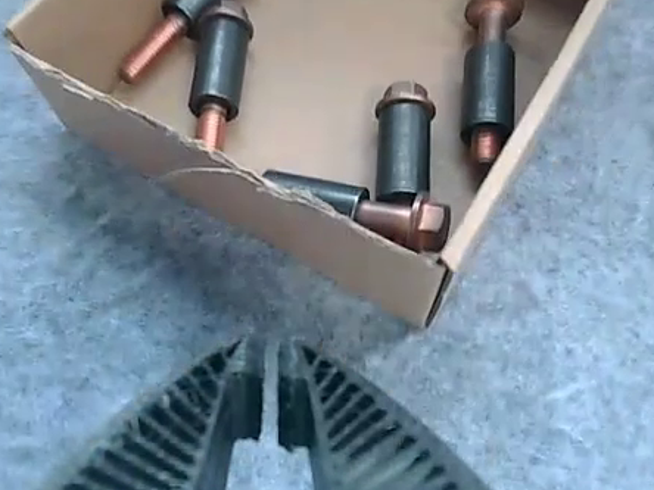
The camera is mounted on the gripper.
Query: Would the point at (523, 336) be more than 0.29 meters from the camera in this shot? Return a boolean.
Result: False
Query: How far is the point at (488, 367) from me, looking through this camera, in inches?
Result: About 8.0 inches
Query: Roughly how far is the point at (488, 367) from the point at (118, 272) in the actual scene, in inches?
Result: About 4.8 inches
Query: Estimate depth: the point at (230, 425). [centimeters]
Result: About 11.2 centimeters
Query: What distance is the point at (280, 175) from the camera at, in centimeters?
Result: About 21.7 centimeters
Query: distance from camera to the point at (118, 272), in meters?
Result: About 0.219 meters
